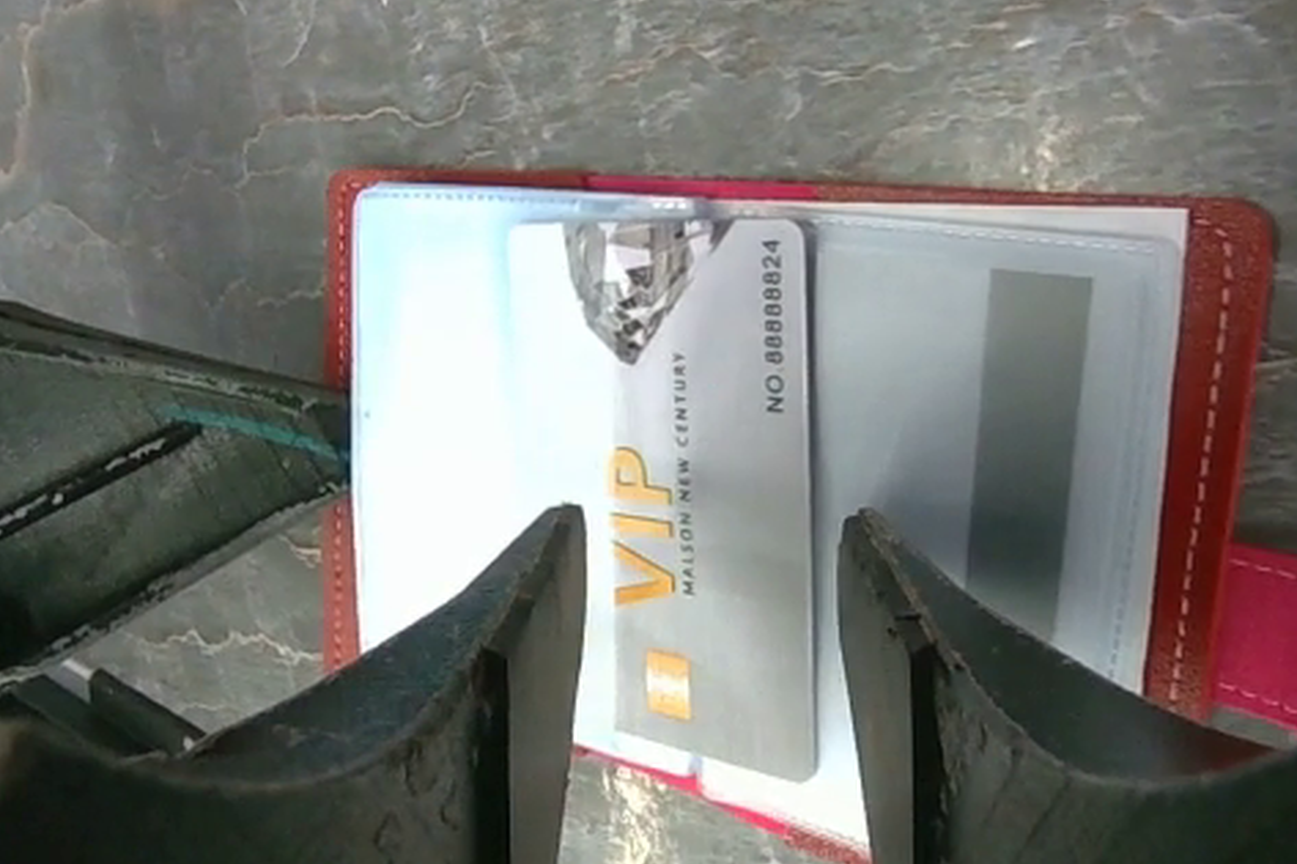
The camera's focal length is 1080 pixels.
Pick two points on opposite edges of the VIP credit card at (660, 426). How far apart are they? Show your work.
Physical size ≈ 8.7 cm
Edges: (657, 221), (667, 744)
Apparent size = √((667 - 657)² + (744 - 221)²) = 523 px
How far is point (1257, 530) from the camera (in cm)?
13.2
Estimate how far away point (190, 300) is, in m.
0.245
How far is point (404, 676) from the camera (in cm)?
9.1
